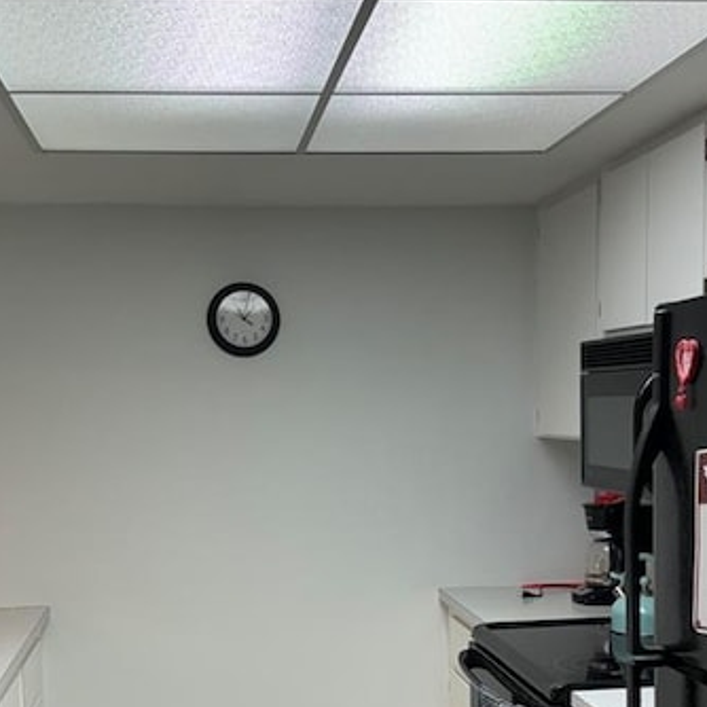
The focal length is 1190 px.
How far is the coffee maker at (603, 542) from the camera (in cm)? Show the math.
Edges: (609, 491), (594, 607)
Physical size ≈ 37.5 cm
Size in the image = √((609 - 594)² + (607 - 491)²) = 117 px
Distance from the camera = focal length × physical size / size in the image = 1190 × 37.5 / 117 = 381.4 cm
